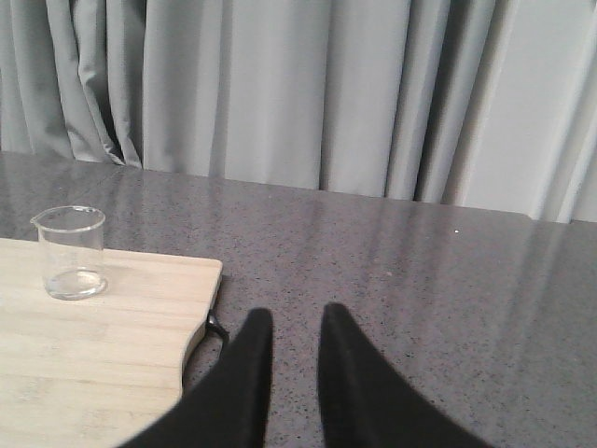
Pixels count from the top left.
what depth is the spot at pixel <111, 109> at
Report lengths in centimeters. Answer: Somewhere near 72.3 cm.
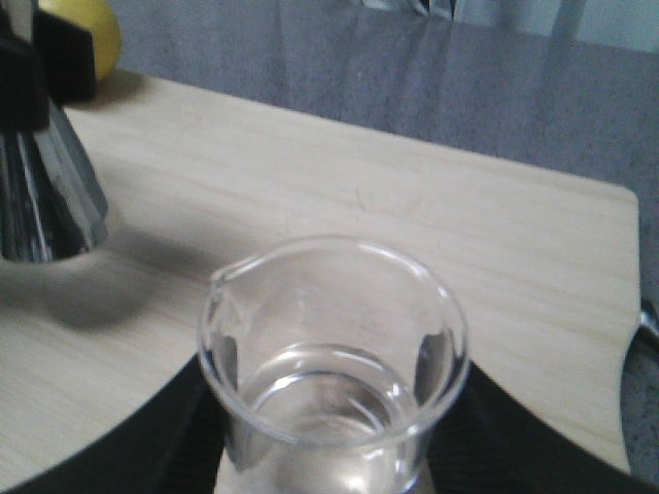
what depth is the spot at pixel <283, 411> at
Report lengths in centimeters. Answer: Somewhere near 12.9 cm.
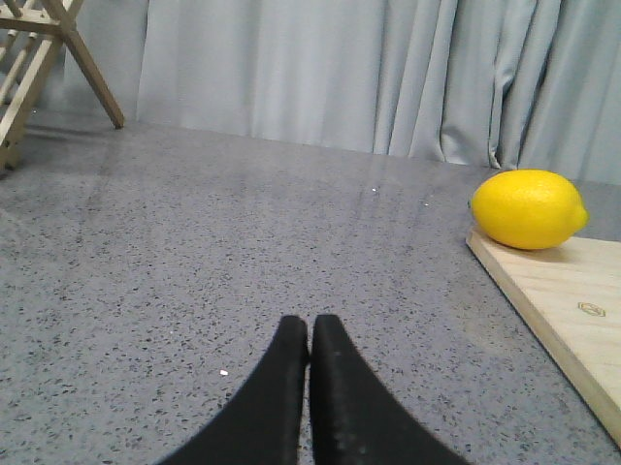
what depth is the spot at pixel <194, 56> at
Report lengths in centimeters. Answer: Somewhere near 72.9 cm.
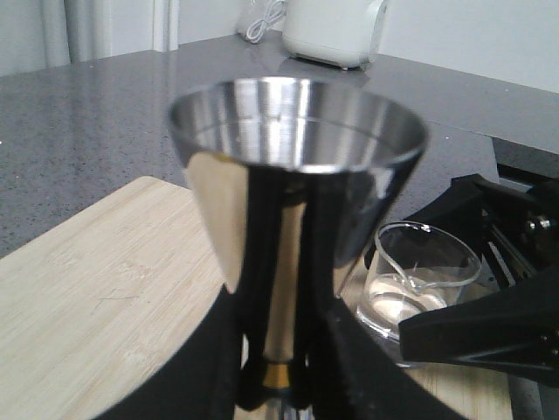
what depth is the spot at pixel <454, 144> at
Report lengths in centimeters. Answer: Somewhere near 62.0 cm.
